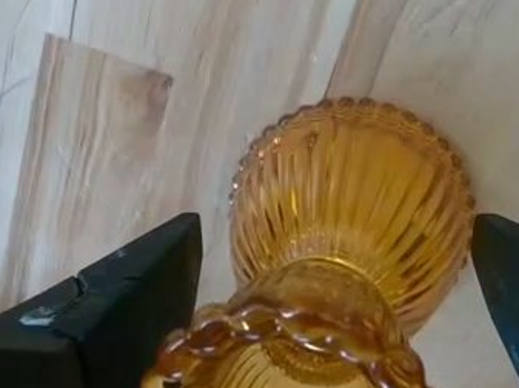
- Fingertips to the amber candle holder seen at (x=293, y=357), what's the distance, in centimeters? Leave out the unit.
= 3
